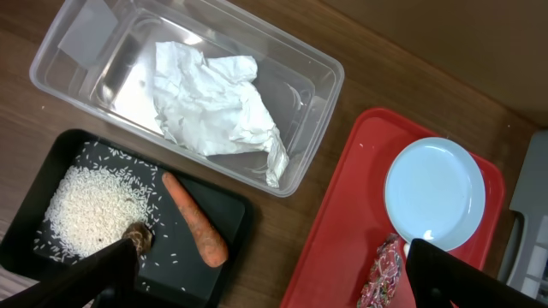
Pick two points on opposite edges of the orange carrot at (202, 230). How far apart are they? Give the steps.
Real size ≈ 12.9 cm
Opposite edges: (177, 180), (220, 264)
Size in the image = √((220 − 177)² + (264 − 180)²) = 94 px
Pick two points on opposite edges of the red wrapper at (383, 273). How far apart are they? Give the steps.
Real size ≈ 4.8 cm
Opposite edges: (370, 269), (398, 279)
Size in the image = √((398 − 370)² + (279 − 269)²) = 30 px
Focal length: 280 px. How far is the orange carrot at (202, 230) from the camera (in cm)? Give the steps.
Distance = focal length × real size ÷ size in the image = 280 × 12.9 ÷ 94 = 38.4 cm
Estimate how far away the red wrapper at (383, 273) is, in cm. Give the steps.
Distance = focal length × real size ÷ size in the image = 280 × 4.8 ÷ 30 = 44.8 cm
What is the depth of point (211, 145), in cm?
39.6
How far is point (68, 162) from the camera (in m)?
0.382
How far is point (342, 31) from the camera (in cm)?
46.6
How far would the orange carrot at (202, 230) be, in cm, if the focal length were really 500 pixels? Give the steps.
Distance = focal length × real size ÷ size in the image = 500 × 12.9 ÷ 94 = 68.6 cm
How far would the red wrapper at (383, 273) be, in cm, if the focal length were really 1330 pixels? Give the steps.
Distance = focal length × real size ÷ size in the image = 1330 × 4.8 ÷ 30 = 212.8 cm
